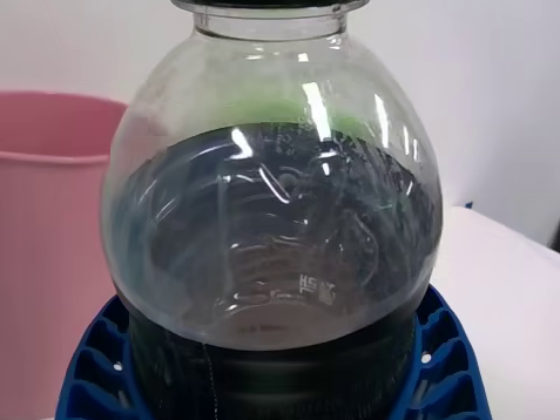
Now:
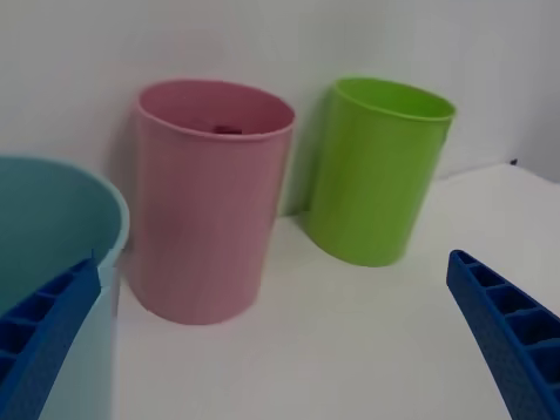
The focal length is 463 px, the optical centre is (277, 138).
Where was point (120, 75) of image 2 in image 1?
out of view
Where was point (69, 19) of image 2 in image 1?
out of view
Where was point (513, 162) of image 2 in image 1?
[469, 205]
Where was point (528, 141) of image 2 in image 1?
[482, 183]
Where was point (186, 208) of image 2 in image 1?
out of view
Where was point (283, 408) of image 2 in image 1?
out of view
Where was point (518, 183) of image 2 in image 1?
[470, 229]
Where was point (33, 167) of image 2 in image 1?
out of view
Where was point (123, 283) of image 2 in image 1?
out of view
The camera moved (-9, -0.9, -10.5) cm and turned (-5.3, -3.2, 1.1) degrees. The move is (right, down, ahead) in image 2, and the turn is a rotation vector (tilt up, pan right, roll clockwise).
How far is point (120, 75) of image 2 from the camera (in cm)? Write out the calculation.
Match in image 1: out of view, so can't triangulate
Depth by eye ≈ 48.2 cm
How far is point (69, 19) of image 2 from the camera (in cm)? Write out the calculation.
Match in image 1: out of view, so can't triangulate
Depth by eye ≈ 43.2 cm
